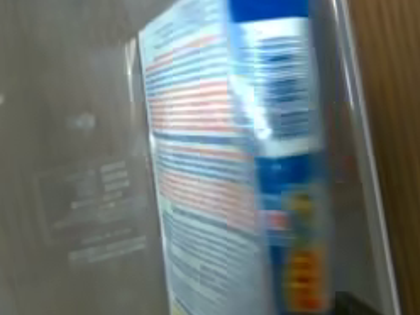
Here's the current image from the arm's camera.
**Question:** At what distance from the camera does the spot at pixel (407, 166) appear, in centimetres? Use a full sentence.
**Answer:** Seen from the camera, the spot at pixel (407, 166) lies at a depth of 28.7 cm.

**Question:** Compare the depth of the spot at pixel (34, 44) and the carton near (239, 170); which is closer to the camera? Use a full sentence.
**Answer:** Out of the spot at pixel (34, 44) and the carton near (239, 170), closest to the camera is the carton near (239, 170).

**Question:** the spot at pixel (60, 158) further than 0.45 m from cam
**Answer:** No

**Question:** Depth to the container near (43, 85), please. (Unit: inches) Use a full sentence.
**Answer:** Relative to the camera, the container near (43, 85) sits at a depth of 8.7 in.

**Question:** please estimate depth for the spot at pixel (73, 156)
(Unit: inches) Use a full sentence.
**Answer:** From the viewpoint of this photo, the spot at pixel (73, 156) is 8.9 in away.

